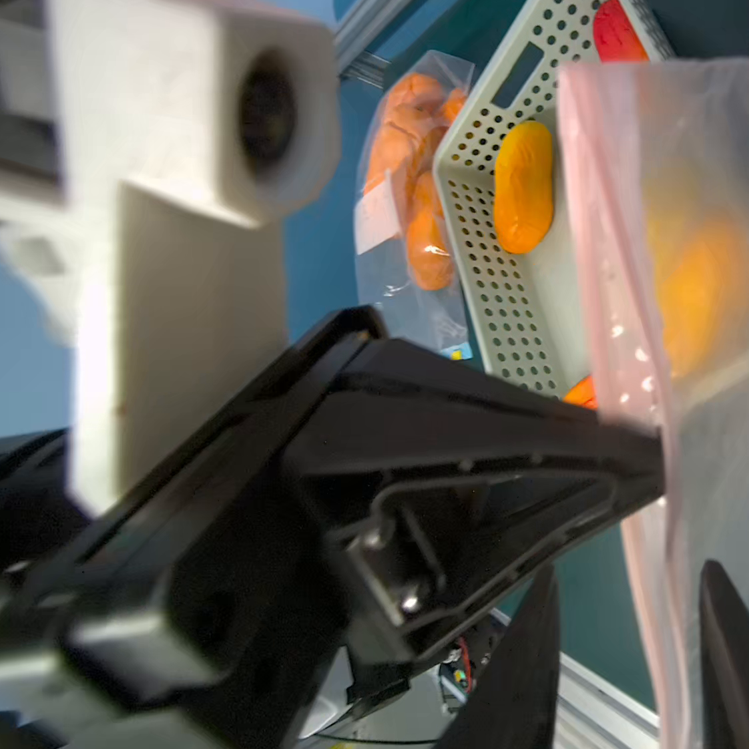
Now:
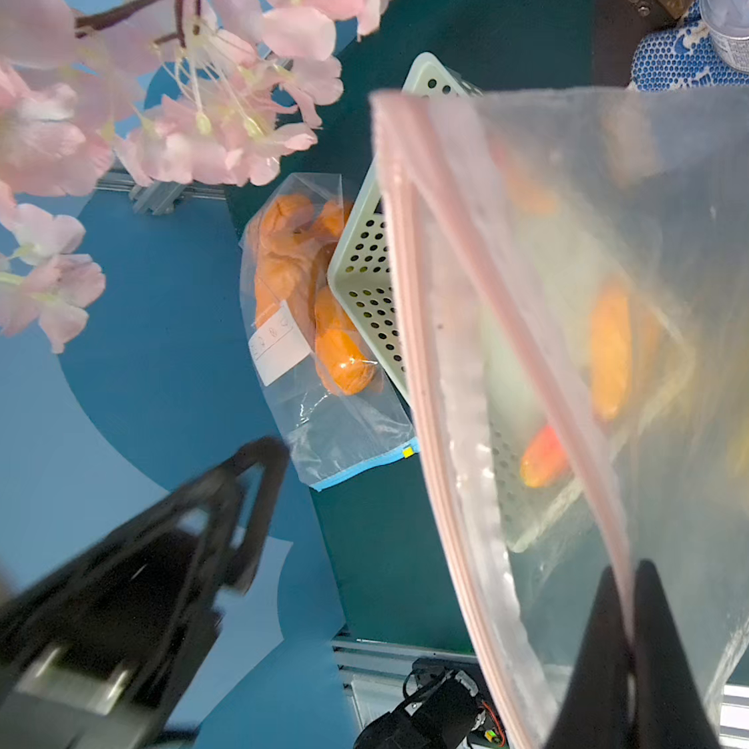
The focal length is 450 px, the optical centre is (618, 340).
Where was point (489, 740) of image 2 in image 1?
[456, 680]
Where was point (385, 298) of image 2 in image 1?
[481, 198]
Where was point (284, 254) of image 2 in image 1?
[401, 126]
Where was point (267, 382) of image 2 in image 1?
[360, 250]
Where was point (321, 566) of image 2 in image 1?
hidden
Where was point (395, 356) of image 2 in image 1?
[471, 254]
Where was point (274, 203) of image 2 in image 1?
[408, 78]
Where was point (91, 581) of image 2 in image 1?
moved
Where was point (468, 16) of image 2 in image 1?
out of view
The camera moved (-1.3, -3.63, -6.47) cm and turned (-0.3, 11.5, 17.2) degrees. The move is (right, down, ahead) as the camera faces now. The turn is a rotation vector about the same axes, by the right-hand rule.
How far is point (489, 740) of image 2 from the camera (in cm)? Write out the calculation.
Match in image 1: (456, 680)
Lens distortion: small, but non-square pixels can throw off triangulation
Depth ≈ 56.6 cm
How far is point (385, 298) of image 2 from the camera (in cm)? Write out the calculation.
Match in image 1: (481, 198)
Lens distortion: small, but non-square pixels can throw off triangulation
Depth ≈ 50.9 cm
